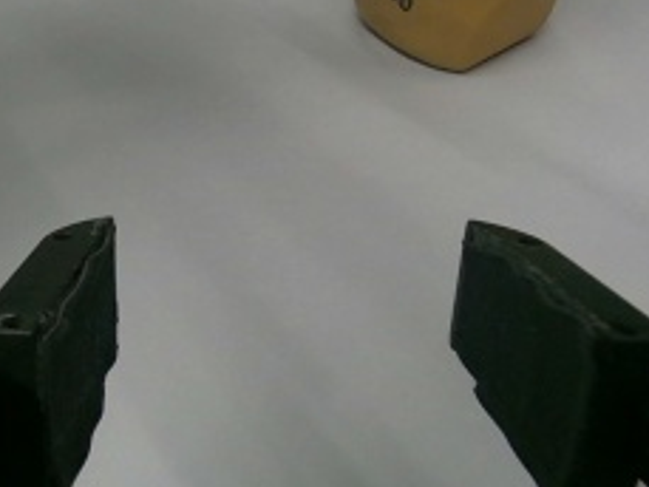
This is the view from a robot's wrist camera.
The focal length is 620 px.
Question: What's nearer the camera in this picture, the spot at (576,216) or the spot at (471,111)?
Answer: The spot at (576,216)

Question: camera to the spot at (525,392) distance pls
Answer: 8.8 centimeters

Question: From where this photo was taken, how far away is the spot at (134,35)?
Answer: 29.4 centimeters

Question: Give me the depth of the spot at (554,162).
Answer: 22.8 centimeters

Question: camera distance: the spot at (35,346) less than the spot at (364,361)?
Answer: Yes

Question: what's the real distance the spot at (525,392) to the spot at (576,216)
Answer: 14.0 centimeters

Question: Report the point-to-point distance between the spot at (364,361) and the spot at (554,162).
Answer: 10.2 centimeters

